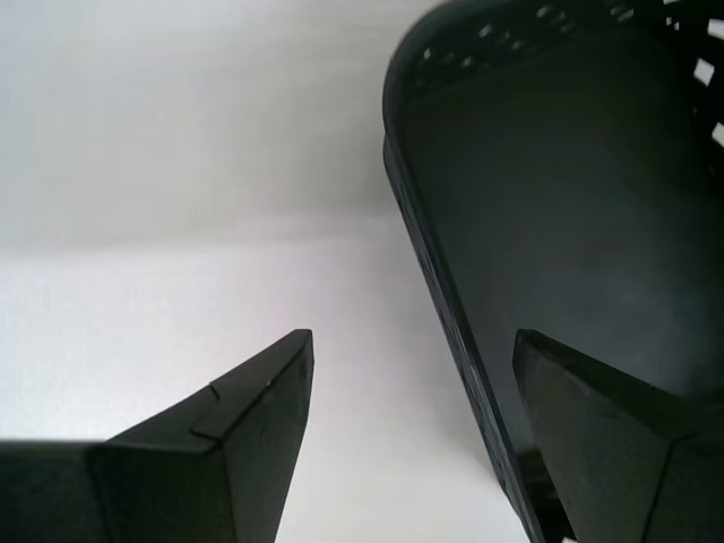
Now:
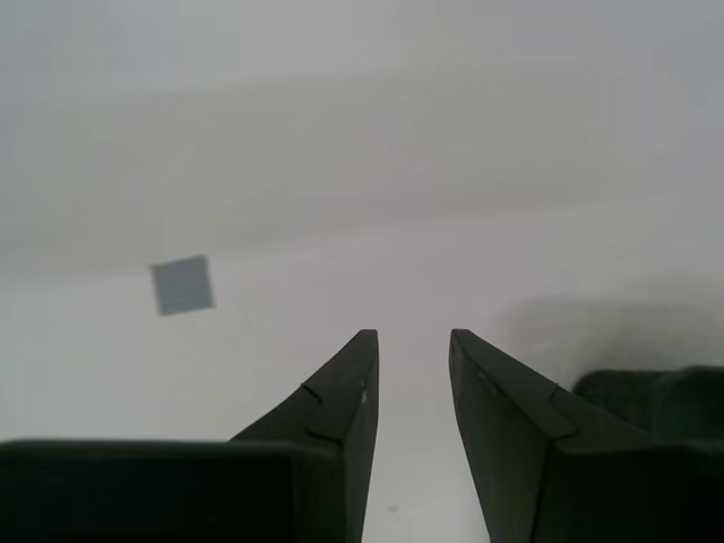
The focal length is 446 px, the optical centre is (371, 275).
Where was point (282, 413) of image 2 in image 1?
on the gripper
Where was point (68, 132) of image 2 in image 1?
out of view
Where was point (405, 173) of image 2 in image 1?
out of view
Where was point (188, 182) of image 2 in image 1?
out of view
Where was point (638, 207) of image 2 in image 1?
out of view
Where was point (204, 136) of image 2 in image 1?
out of view
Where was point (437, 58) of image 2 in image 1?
out of view
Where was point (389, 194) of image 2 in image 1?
out of view
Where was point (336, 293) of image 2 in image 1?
out of view
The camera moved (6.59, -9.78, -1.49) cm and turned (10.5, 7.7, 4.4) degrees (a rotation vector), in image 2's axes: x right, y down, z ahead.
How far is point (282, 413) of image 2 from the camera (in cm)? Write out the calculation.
In image 1: it moves with the camera, so can't triangulate
Depth by eye ≈ 6.3 cm
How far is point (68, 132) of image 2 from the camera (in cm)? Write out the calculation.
In image 1: out of view, so can't triangulate
Depth by eye ≈ 18.1 cm
